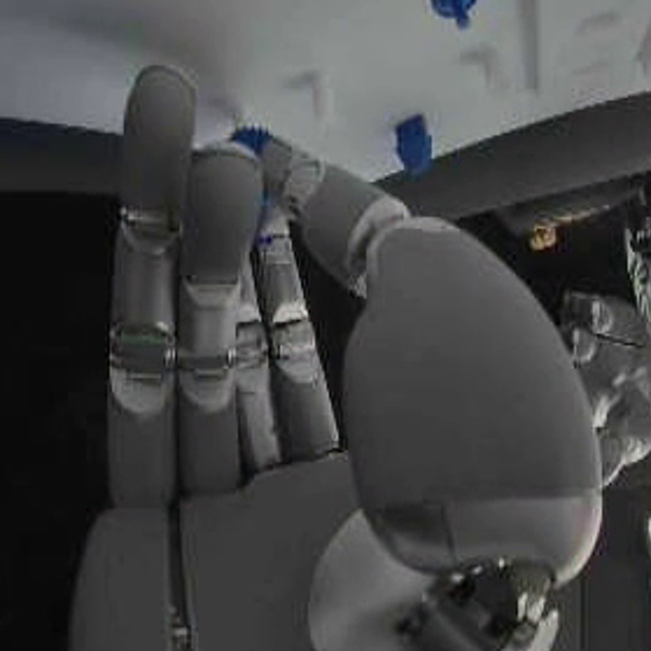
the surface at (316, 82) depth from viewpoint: 0.109 meters
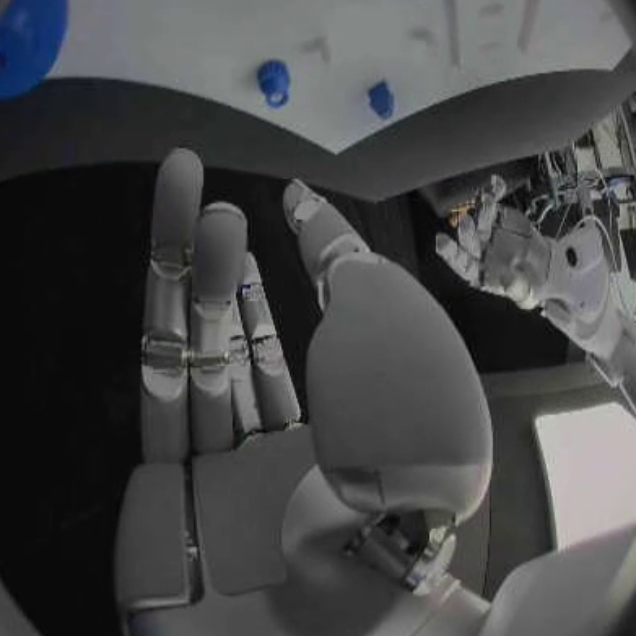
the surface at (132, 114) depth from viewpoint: 0.095 meters
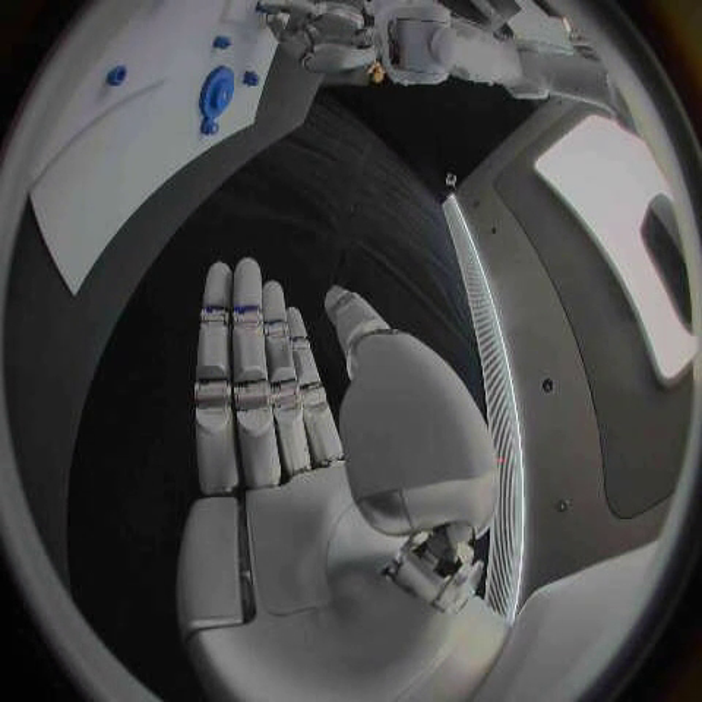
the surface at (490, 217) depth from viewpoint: 1.581 meters
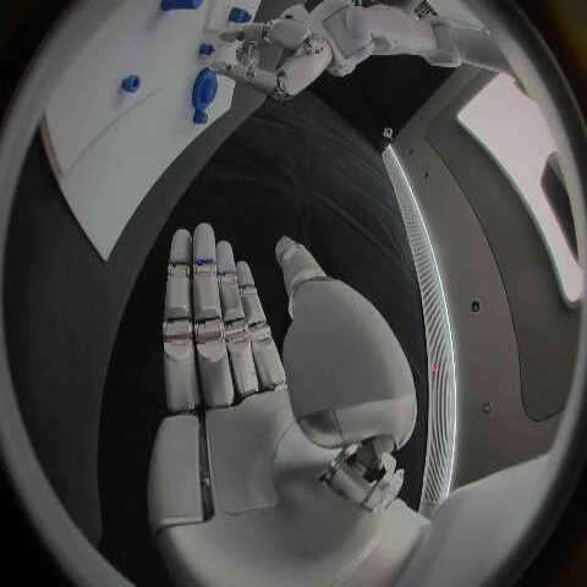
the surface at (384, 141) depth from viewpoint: 2.060 meters
